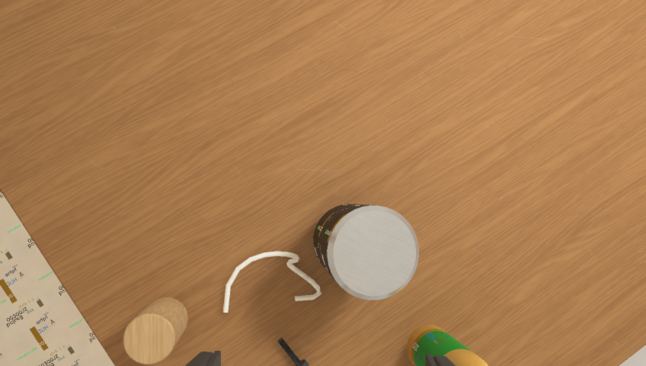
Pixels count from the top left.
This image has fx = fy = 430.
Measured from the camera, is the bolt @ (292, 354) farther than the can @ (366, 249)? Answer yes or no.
yes
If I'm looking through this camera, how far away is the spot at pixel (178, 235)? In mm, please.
approx. 422 mm
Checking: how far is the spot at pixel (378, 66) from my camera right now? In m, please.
approx. 0.454 m
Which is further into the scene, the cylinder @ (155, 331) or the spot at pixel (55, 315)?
the spot at pixel (55, 315)
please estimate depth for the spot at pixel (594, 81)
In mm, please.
approx. 486 mm
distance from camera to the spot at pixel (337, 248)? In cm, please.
approx. 33.1 cm
